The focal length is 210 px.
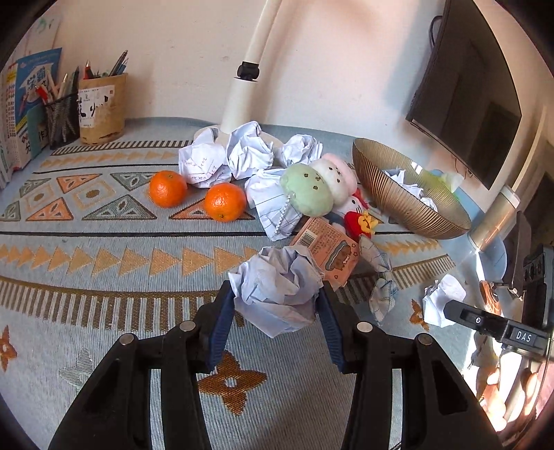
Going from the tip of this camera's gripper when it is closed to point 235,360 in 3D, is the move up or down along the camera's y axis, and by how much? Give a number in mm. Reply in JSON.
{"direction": "down", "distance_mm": 48}

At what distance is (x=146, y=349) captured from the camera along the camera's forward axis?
2.46 inches

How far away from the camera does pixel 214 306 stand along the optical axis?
90mm

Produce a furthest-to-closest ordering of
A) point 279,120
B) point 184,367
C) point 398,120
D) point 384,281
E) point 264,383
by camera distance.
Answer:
point 398,120 → point 279,120 → point 384,281 → point 264,383 → point 184,367

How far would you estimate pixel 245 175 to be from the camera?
0.209m

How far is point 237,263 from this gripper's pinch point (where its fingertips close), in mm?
54

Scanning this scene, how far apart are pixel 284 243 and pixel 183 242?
9.5cm

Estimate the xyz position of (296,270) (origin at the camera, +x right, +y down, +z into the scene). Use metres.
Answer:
(0.011, 0.020, 0.110)

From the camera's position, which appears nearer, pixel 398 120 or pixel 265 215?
pixel 265 215

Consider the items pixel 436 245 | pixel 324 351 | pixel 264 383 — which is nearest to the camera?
pixel 264 383

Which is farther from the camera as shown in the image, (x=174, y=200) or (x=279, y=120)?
(x=279, y=120)

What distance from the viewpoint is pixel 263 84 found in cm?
35.1

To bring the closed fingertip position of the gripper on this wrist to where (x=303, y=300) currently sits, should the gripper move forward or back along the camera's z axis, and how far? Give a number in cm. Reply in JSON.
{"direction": "back", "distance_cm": 2.7}

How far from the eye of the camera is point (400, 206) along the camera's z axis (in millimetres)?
246

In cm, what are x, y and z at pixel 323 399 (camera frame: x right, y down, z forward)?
(3.3, 11.4, 10.8)

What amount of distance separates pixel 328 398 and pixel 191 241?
0.167 meters

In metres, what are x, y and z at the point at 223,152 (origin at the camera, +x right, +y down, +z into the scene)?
(-0.052, -0.080, 0.202)

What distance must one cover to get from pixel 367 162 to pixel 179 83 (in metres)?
0.363

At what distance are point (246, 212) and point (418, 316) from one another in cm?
22.4

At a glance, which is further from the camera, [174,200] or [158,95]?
[158,95]

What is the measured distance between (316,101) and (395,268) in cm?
37.9

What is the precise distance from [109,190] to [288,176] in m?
0.204

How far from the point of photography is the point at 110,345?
92mm

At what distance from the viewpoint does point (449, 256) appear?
11.62 inches

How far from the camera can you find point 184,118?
35.8cm

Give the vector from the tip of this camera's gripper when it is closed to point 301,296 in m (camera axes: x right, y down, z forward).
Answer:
(0.014, -0.002, -0.027)

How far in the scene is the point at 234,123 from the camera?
1.066 ft
